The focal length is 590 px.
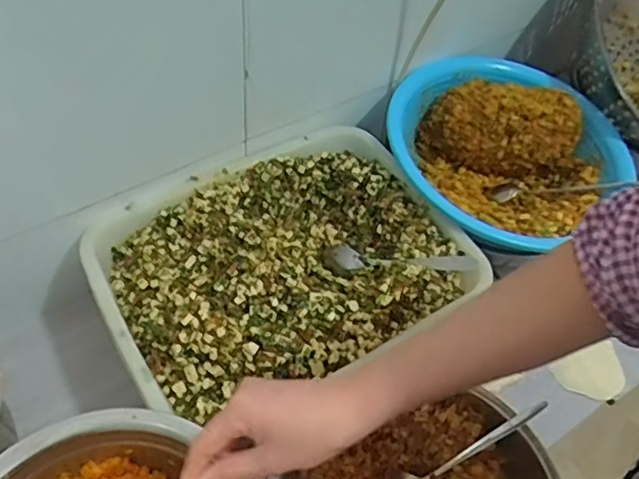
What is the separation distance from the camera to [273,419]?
0.41m

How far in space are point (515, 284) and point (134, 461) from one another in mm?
372

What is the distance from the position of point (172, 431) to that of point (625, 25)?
1.11 m

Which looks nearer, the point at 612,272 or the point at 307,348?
the point at 612,272

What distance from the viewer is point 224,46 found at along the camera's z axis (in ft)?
2.02

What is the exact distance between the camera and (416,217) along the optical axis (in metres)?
0.70

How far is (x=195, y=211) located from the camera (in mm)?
689

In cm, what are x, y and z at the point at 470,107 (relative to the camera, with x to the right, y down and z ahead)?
(21.4, -18.7, 82.8)

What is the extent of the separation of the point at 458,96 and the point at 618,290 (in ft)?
1.63

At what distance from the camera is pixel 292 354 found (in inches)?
22.80

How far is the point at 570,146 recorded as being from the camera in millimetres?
851

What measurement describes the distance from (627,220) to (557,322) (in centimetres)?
8.6

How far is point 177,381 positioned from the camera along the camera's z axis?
572 mm

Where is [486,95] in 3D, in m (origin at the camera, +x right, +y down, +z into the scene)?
(0.234, -0.202, 0.822)

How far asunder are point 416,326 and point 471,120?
35.1 centimetres

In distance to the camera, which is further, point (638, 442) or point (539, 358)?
point (638, 442)

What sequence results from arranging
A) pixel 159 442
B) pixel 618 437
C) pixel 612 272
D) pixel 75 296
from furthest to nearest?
1. pixel 618 437
2. pixel 75 296
3. pixel 159 442
4. pixel 612 272

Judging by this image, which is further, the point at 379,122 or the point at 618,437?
the point at 618,437

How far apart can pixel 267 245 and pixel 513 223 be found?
0.31 m

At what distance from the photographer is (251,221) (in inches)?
27.62

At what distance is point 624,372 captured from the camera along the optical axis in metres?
0.71

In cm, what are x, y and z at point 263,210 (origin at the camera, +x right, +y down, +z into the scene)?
(-6.9, -3.6, 73.0)

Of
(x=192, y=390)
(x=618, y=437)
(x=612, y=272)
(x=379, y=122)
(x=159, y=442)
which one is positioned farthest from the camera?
(x=618, y=437)
